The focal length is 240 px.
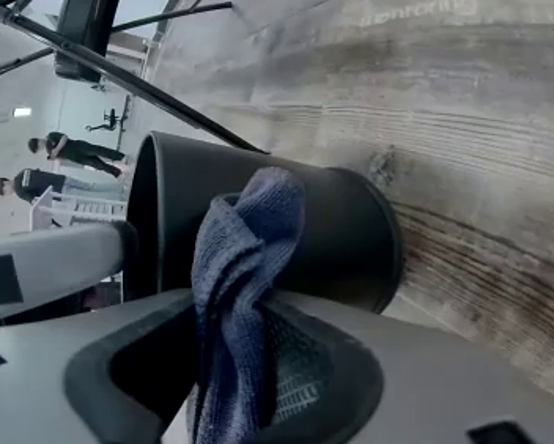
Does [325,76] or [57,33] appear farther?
[325,76]

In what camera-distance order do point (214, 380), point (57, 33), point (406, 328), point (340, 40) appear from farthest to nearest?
1. point (340, 40)
2. point (57, 33)
3. point (214, 380)
4. point (406, 328)

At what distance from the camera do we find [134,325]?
70 millimetres

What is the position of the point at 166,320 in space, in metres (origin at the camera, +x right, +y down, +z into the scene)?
(-0.038, 0.036, 0.078)

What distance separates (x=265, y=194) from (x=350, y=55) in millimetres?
318

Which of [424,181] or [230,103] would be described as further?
[230,103]

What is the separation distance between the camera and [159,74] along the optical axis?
5.157 feet

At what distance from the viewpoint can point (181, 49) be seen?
1.061 m

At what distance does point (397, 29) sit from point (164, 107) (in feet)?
1.147

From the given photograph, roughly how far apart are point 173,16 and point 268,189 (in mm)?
787

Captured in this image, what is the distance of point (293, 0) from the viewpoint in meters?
0.371

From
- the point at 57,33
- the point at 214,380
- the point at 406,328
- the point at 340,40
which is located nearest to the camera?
the point at 406,328

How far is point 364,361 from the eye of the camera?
65 millimetres

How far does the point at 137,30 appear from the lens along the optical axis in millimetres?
1667

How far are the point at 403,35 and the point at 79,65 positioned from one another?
0.445m

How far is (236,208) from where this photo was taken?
4.02 inches

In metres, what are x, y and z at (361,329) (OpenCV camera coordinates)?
(0.029, 0.036, 0.079)

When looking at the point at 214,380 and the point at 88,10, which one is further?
the point at 88,10

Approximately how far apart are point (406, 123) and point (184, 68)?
3.776ft

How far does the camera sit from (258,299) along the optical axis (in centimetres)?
9.9

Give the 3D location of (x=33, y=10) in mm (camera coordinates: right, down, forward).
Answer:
(-2367, -2030, 958)

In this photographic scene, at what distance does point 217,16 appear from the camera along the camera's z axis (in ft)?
2.220

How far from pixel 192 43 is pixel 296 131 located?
992 millimetres
